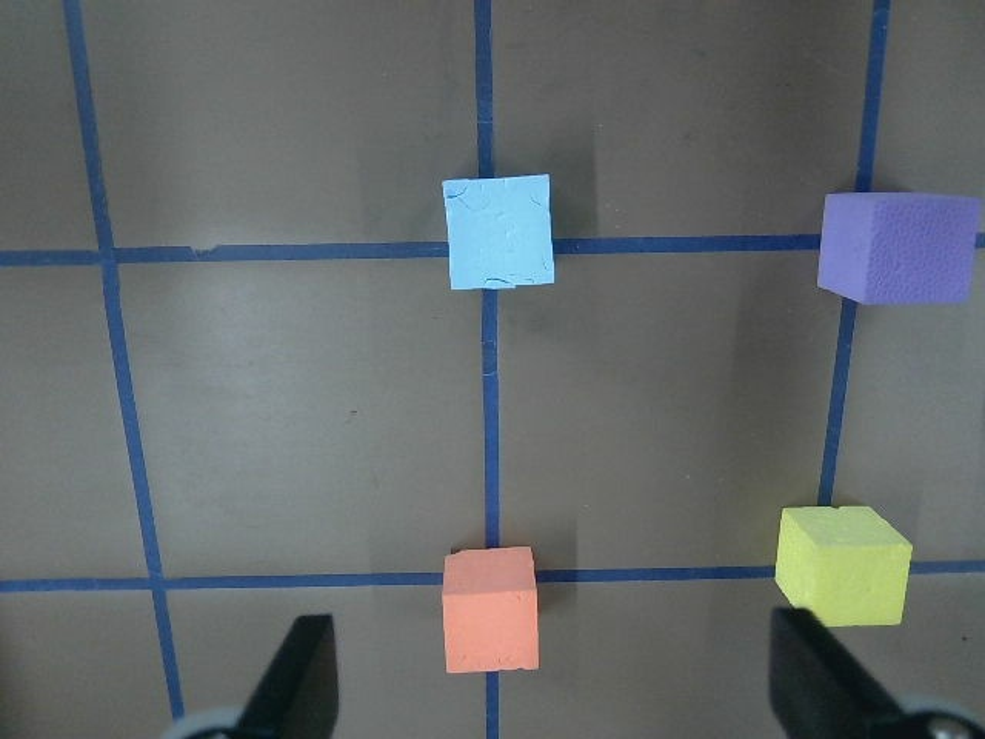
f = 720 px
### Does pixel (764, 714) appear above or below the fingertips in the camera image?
Below.

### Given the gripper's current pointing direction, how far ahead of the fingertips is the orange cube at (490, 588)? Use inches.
11.5 in.

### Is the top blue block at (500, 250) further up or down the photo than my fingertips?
Up.

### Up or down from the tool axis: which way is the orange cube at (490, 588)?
Down.

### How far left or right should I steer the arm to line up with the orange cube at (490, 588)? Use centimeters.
Left by 1.6 cm.

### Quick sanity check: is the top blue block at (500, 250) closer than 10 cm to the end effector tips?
No.

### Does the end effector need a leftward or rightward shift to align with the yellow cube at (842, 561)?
Right.

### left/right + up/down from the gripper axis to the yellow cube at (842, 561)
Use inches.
Right by 8.2 in; down by 3.8 in.

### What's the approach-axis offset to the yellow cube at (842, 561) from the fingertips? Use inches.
11.2 in.

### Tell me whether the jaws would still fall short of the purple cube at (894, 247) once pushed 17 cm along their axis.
Yes.

